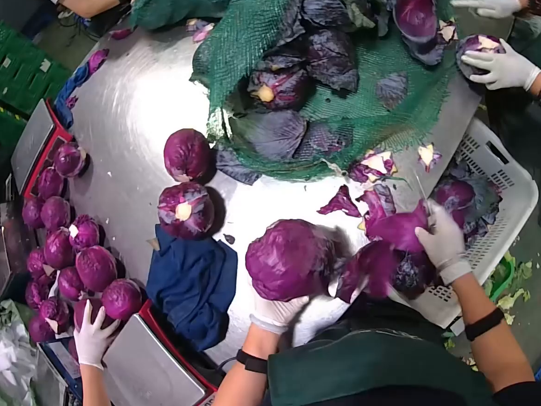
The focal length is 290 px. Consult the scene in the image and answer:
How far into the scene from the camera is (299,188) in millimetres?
580

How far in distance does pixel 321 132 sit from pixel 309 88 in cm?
12.1

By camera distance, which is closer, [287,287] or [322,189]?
[287,287]

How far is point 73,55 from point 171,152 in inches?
93.98

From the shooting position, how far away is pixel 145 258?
0.647 metres

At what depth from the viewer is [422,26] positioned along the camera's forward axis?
50.7cm

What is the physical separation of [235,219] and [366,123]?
335 mm

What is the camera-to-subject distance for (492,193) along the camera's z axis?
0.704 m

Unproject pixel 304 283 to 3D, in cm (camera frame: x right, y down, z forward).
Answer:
(4.6, 11.0, 37.7)

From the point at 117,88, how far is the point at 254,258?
0.755m

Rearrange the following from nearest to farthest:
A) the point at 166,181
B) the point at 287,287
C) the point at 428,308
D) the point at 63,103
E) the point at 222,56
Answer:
the point at 287,287
the point at 222,56
the point at 166,181
the point at 428,308
the point at 63,103

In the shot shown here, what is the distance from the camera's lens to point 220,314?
544 millimetres

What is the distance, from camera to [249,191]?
23.89 inches

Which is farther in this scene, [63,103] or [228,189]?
[63,103]

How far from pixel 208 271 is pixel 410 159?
0.485 metres

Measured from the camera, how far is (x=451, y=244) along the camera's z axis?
393 mm

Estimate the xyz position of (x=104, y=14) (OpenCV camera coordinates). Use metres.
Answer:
(-0.688, -0.734, 0.809)

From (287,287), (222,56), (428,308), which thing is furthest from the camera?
(428,308)

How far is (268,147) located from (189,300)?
0.369m

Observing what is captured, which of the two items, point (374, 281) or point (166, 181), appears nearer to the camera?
point (374, 281)

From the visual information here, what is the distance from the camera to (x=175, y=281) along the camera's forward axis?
581mm

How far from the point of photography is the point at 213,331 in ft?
1.751

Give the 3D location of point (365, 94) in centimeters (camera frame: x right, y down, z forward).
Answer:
(20.9, -24.2, 57.9)
